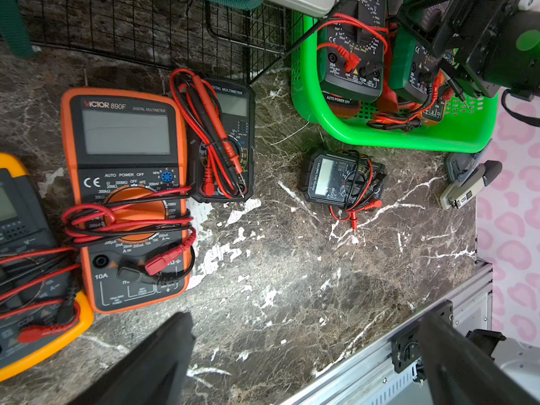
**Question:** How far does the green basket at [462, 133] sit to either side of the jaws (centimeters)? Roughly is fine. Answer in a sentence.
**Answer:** The side offset from the fingertips to the green basket at [462, 133] works out to 27 centimeters to the right.

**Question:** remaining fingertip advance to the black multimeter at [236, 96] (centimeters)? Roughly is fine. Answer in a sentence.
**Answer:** For the fingertips to be even with the black multimeter at [236, 96], the arm must advance 20 centimeters.

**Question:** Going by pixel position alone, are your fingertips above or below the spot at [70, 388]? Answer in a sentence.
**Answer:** In the picture, the fingertips are above the spot at [70, 388].

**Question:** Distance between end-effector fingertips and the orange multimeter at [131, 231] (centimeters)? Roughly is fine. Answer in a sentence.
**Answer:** The orange multimeter at [131, 231] lies roughly 17 centimeters from the fingertips.

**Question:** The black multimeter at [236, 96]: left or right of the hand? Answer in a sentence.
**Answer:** From the hand's current position, the black multimeter at [236, 96] is to the left.

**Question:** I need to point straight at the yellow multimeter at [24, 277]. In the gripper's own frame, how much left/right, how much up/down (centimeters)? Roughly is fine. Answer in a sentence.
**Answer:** To line the gripper up with the yellow multimeter at [24, 277] in its own frame, it should move 20 centimeters to the left and 4 centimeters down.

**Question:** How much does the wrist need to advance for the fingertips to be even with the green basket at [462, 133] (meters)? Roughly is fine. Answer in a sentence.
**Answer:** Along where the gripper points, the separation between its tips and the green basket at [462, 133] is 0.35 meters.

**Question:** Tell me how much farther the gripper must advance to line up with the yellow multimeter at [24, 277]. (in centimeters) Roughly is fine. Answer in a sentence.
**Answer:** The along-axis distance from the fingertips to the yellow multimeter at [24, 277] works out to 6 centimeters.

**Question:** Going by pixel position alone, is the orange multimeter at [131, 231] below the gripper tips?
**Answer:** No.

